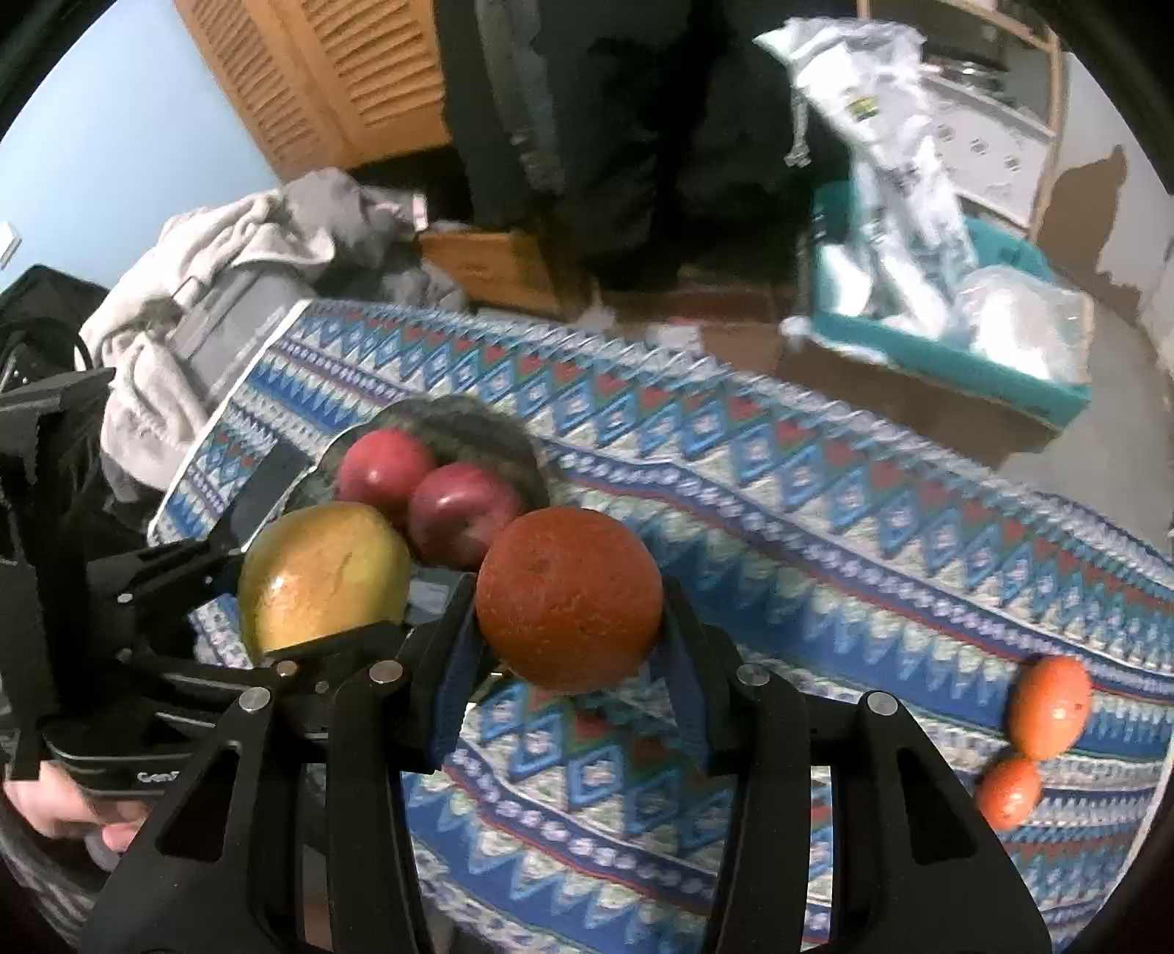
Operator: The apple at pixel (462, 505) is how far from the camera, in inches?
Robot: 10.3 in
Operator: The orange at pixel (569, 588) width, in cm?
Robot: 4.1 cm
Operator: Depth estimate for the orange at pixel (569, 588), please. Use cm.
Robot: 8.9 cm
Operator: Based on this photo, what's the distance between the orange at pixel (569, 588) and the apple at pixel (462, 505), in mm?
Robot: 182 mm
